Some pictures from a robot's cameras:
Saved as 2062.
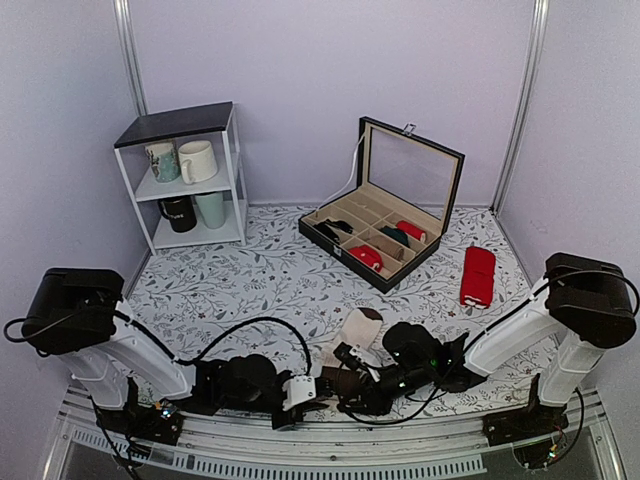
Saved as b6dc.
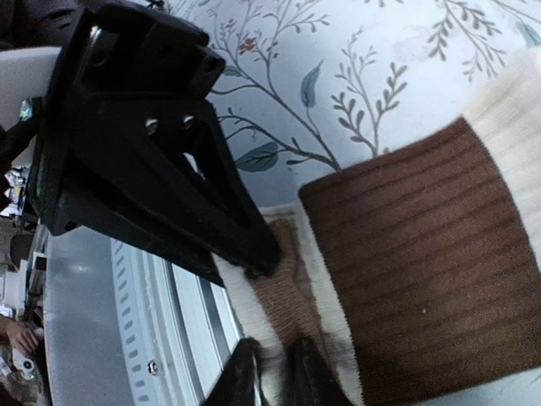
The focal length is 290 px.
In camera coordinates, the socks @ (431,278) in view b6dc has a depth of 73 mm.
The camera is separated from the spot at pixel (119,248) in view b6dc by 217 mm.
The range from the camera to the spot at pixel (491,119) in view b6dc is 73 mm.
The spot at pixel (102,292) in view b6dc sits 225 mm from the camera.
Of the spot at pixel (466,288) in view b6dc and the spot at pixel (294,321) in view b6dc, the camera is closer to the spot at pixel (466,288) in view b6dc.
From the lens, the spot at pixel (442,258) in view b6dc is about 73 mm away.
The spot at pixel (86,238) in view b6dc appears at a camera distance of 288 mm.
